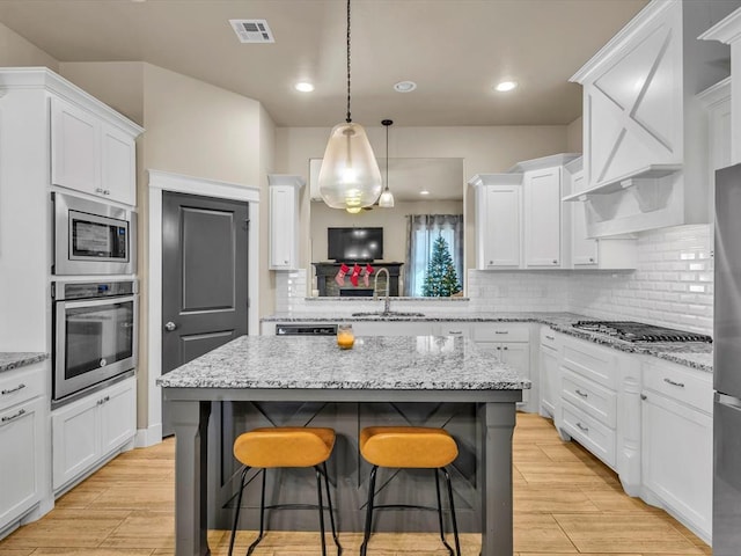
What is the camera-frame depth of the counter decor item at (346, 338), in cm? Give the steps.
Edges: (345, 324), (345, 349)
Actual size parallel to the image plane ≈ 13.7 cm
Size in pixels = 349 − 324 = 25 px
Focal length ≈ 450 px
Distance from the camera = focal length × actual size ÷ size in pixels = 450 × 13.7 ÷ 25 = 246.6 cm
